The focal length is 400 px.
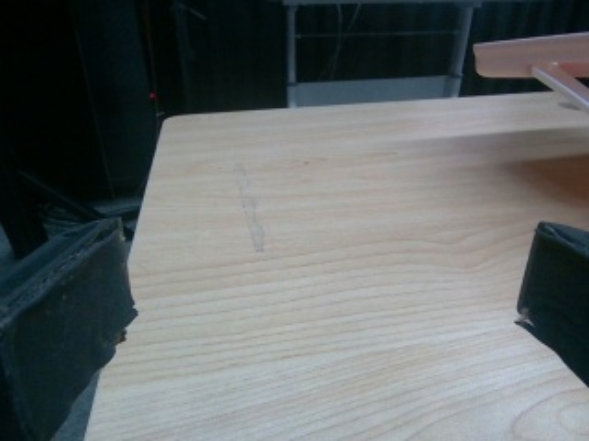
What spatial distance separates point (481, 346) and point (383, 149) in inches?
9.99

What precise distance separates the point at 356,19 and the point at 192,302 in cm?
132.1

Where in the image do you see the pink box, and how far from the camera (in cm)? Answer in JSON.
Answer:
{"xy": [582, 63], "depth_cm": 24.4}

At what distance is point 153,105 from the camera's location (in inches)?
50.90

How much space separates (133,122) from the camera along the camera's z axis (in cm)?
131.8

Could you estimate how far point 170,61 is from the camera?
4.034 ft

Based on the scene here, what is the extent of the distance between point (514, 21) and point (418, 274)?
1610 mm

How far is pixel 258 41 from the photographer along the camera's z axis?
1.282 meters

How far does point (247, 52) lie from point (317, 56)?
0.235 m

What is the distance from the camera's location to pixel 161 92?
4.176ft

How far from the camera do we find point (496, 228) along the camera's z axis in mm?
273

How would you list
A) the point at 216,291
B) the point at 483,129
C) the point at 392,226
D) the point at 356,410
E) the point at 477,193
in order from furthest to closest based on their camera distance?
1. the point at 483,129
2. the point at 477,193
3. the point at 392,226
4. the point at 216,291
5. the point at 356,410

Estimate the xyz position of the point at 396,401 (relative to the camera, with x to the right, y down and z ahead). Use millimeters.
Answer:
(41, 73, 161)

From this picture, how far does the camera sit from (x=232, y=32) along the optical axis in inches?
49.48

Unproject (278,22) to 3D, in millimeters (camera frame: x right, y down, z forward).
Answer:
(-50, -629, 1264)

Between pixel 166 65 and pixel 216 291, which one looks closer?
pixel 216 291

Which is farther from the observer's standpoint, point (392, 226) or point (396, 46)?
point (396, 46)

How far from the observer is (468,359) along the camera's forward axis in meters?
0.178
